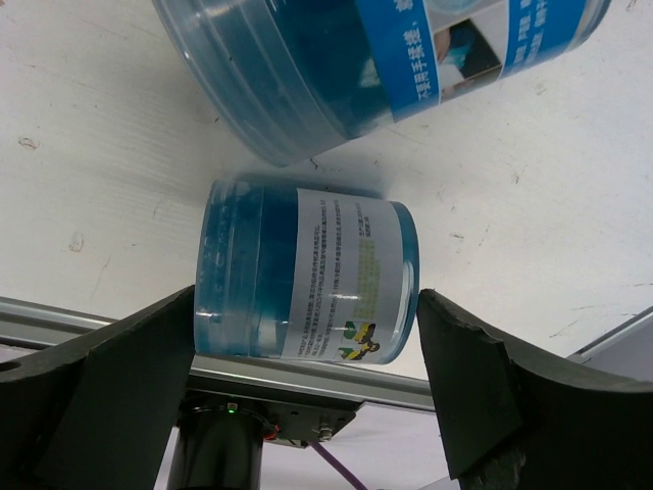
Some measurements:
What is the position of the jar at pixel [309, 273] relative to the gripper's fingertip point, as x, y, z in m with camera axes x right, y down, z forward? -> [0.001, -0.010, -0.026]
